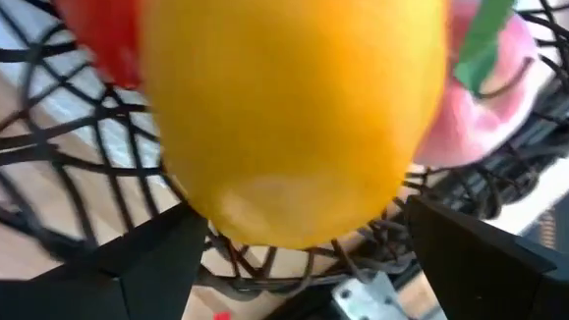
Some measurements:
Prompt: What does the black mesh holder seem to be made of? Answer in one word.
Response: Wire

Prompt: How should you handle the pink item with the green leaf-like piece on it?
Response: Grip it gently from its sides and lift it slowly so it doesn't snag on anything around it.

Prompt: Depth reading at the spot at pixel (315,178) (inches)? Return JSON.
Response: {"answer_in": 3.0}

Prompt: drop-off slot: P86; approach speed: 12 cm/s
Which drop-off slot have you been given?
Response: The drop-off slot is P86.

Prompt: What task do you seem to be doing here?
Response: You seem to be picking up a yellow-orange item from a black mesh basket, or placing it there.

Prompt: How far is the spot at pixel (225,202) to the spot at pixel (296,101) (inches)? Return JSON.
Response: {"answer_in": 1.3}

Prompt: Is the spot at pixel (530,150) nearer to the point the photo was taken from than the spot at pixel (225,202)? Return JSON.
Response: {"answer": false}

